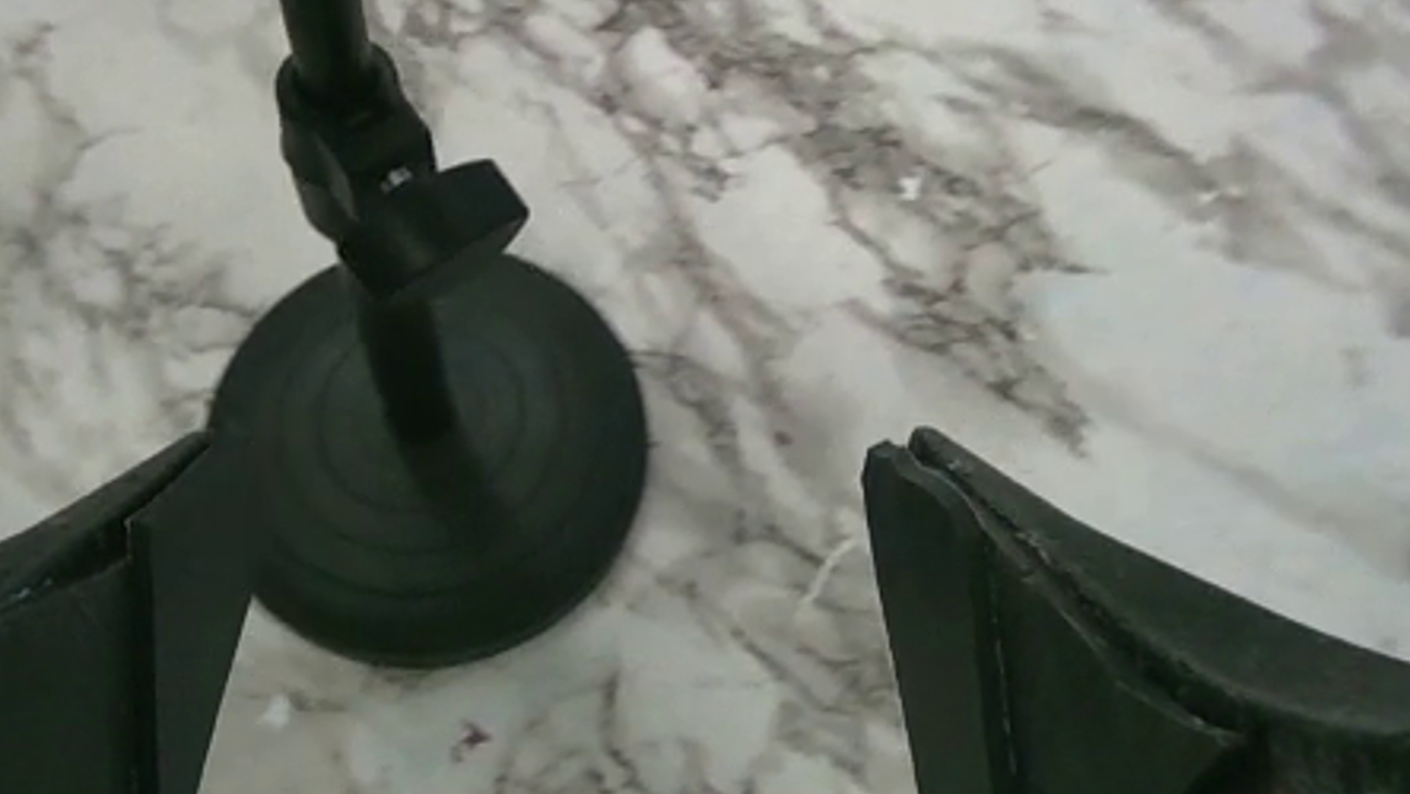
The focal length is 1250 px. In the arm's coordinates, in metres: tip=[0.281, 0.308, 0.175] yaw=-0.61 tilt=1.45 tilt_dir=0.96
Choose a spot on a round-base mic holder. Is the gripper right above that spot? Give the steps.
Round-base mic holder: at (436, 547)
Going straight down, the gripper lands at: (589, 774)
Offset right in the picture ≈ -0.035 m
Offset up in the picture ≈ 0.049 m
Picture right, in the arm's axes = (cos(yaw), sin(yaw)) = (cos(-0.61), sin(-0.61)) = (0.820, -0.573)
Picture up, in the arm's axes = (-sin(yaw), cos(yaw)) = (0.573, 0.820)
Move = offset right · picture right + offset up · picture up = -0.035 · (0.820, -0.573) + 0.049 · (0.573, 0.820) = (-0.001, 0.060) m
Target = tip + move = (0.281, 0.308) + (-0.001, 0.060) = (0.280, 0.368) m
Distance to move = √((-0.001)² + 0.060²) = 0.060 m
Lined up (within 0.02 m)? 0.060 ≥ 0.02, so no
